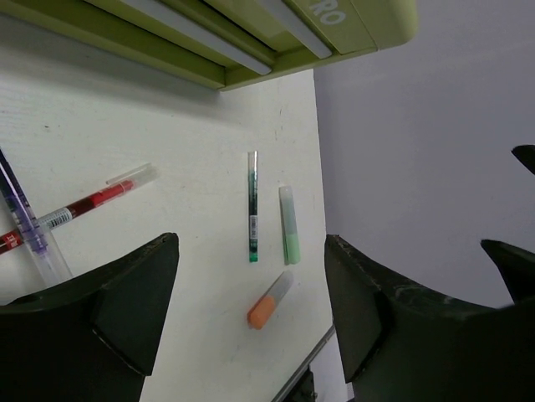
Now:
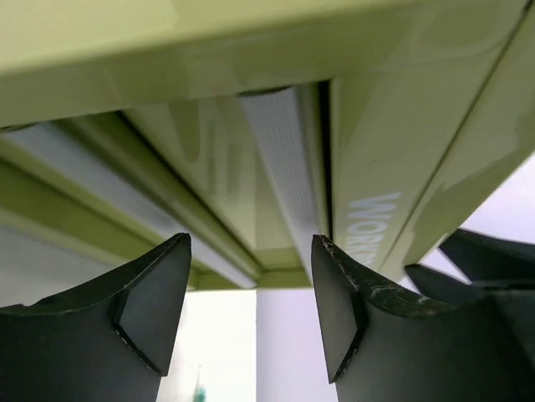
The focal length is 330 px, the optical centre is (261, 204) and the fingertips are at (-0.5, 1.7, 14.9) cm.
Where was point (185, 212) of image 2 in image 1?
out of view
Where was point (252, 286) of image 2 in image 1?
[268, 72]
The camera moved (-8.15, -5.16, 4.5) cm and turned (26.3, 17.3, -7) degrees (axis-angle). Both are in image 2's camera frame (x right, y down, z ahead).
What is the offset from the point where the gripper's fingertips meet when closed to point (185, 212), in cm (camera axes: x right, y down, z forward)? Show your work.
In image 1: out of view, so can't triangulate
Depth ≈ 14.7 cm
Right of the camera = (x − centre x) × depth ÷ focal length = (185 − 261) × 14.7 ÷ 330 = -3.4 cm
Down from the camera = (y − centre y) × depth ÷ focal length = (212 − 204) × 14.7 ÷ 330 = 0.4 cm
Offset = (right, down, depth) − fingertips = (-3.4, 0.4, 14.7) − (-0.5, 1.7, 14.9) = (-2.9, -1.3, -0.2) cm
Is that point where the fingertips would close? maybe
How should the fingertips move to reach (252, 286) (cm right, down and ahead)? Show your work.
In image 1: (268, 72)
Lens distortion: small
Without the rotation = (268, 72) rotated by (-26.3, -17.3, 7) degrees = (174, 225)
Disparity in x = 174 − 252 = -78 px
Pixels from centre = 174 − 261 = -87 px
Depth = (focal length × move right − pixels from centre × move ahead) ÷ disparity = (330 × (-8.15) − (-87) × 4.5) ÷ (-78) = (-2689.5 − (-391.5)) ÷ (-78) = -2298 ÷ (-78) = 29.5 cm
Right of the camera = (x − centre x) × depth ÷ focal length = (252 − 261) × 29.5 ÷ 330 = -0.8 cm
Down from the camera = (y − centre y) × depth ÷ focal length = (286 − 204) × 29.5 ÷ 330 = 7.3 cm
Offset = (right, down, depth) − fingertips = (-0.8, 7.3, 29.5) − (-0.5, 1.7, 14.9) = (-0.3, 5.6, 14.6) cm
Is that point where the fingertips would close? no
